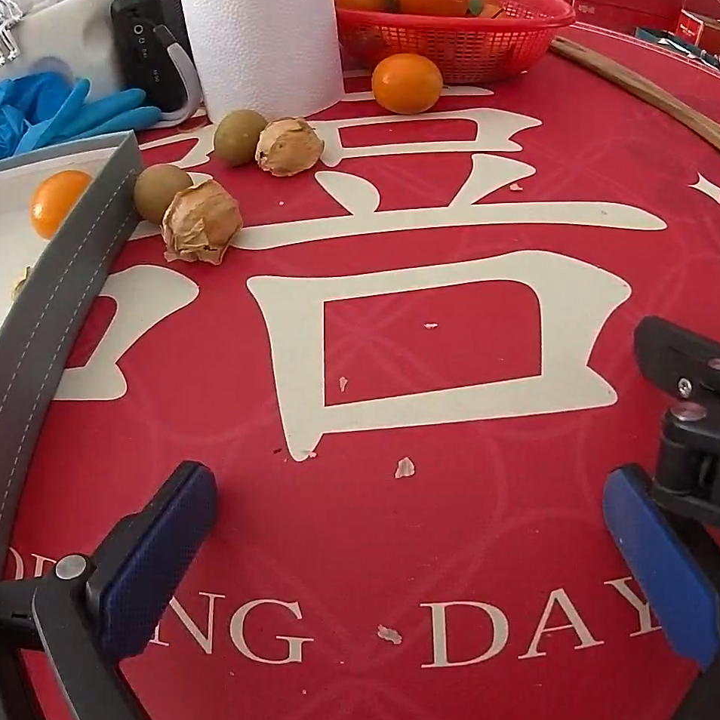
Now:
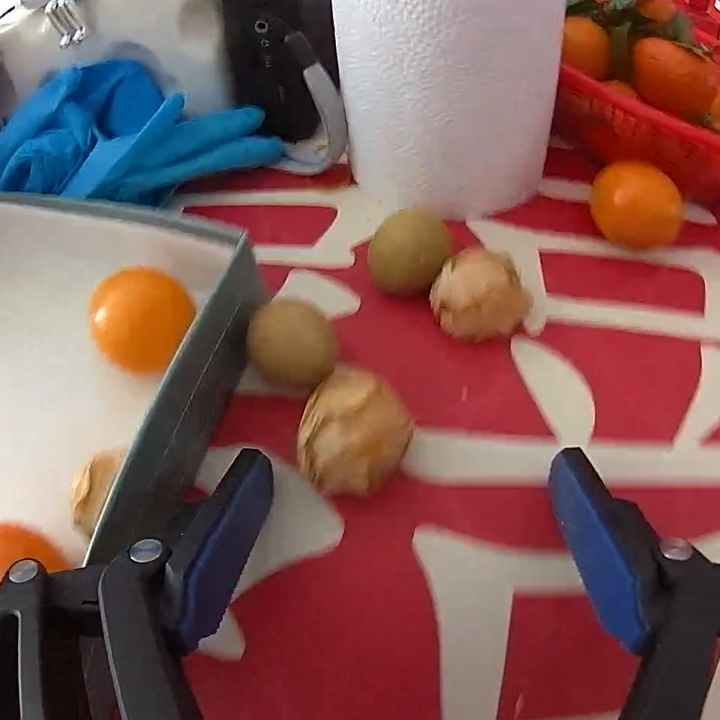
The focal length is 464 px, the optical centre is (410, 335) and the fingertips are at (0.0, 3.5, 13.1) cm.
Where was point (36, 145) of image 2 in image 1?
out of view
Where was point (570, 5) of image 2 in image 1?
out of view
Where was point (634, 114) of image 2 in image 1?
[387, 22]
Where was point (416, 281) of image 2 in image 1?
[244, 149]
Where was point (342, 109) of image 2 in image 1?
[194, 69]
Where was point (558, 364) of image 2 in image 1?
[351, 177]
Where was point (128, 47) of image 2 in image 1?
[47, 60]
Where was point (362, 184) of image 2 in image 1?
[212, 117]
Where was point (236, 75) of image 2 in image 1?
[124, 68]
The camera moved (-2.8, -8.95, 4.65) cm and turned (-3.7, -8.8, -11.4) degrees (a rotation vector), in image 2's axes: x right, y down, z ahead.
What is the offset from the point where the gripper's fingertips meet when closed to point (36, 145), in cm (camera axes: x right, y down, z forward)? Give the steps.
Match in image 1: out of view, so can't triangulate
Depth by eye ≈ 15.0 cm
Right of the camera ≈ -17.4 cm
Down from the camera ≈ -8.9 cm
Offset = (right, down, depth) − fingertips = (-17.4, -8.9, 15.0) − (0.0, 3.5, 13.1) = (-17.4, -12.4, 1.9) cm
Would the fingertips close on that exact spot? no
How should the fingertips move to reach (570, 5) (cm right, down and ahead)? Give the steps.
Match in image 1: out of view, so can't triangulate
Depth by eye ≈ 15.4 cm
Right of the camera ≈ 6.9 cm
Down from the camera ≈ -14.2 cm
Offset = (right, down, depth) − fingertips = (6.9, -14.2, 15.4) − (0.0, 3.5, 13.1) = (6.9, -17.7, 2.3) cm
Would the fingertips close on that exact spot? no
